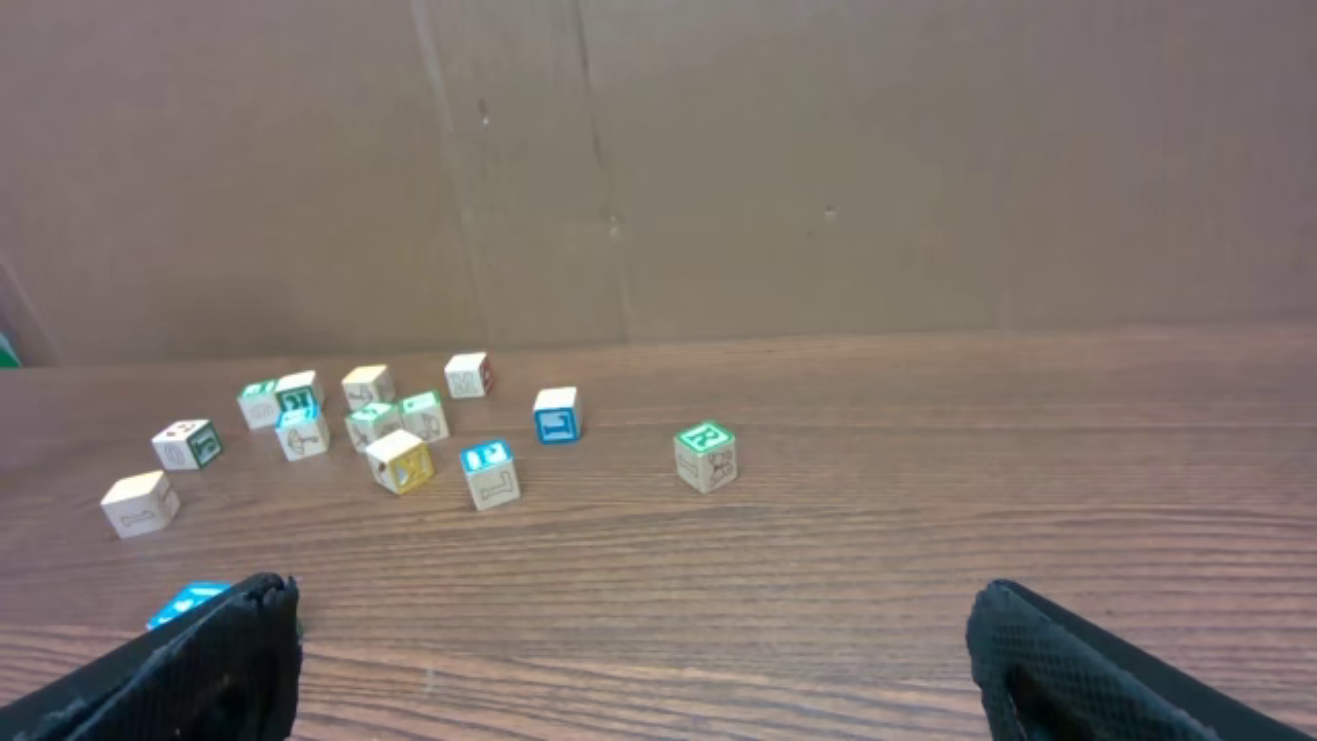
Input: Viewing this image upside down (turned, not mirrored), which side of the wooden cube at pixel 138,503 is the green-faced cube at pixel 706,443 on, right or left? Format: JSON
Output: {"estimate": "left"}
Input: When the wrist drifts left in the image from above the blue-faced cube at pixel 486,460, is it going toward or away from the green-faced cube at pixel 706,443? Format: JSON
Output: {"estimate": "away from"}
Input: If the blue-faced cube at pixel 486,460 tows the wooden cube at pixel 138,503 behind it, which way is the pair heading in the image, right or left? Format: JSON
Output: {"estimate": "right"}
